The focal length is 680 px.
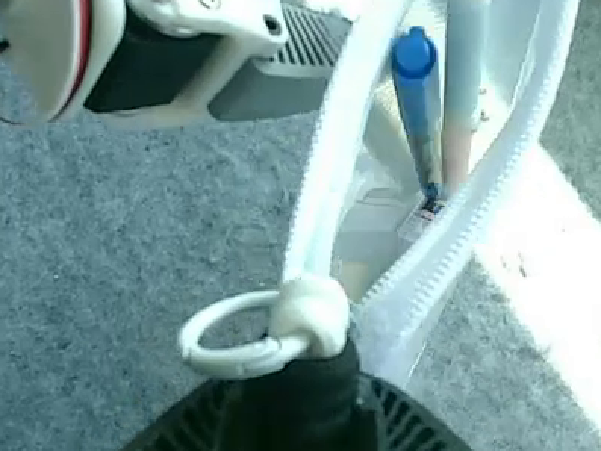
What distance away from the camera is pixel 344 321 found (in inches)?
4.67

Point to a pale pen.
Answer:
[468, 20]

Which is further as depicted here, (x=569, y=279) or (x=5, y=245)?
(x=569, y=279)

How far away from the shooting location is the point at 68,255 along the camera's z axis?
0.319 metres

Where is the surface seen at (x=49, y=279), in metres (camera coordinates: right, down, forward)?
(-0.112, 0.024, 0.315)

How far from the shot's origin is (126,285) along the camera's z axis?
318 mm

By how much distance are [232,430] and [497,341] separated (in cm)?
24.6

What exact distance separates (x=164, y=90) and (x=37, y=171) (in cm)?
19.2

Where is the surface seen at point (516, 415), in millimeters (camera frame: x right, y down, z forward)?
(105, 93, 324)

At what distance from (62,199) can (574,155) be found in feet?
0.878

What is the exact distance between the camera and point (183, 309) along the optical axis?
31.8 centimetres

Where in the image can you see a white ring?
(226, 333)

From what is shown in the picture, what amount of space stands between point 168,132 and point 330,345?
0.249 meters

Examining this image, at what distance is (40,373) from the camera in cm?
30.3

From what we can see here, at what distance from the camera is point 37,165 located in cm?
33.0

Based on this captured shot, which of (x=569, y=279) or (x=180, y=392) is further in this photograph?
(x=569, y=279)

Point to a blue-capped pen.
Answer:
[415, 91]

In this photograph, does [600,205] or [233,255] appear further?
[600,205]

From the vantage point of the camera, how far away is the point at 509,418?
323mm

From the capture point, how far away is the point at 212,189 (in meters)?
0.338
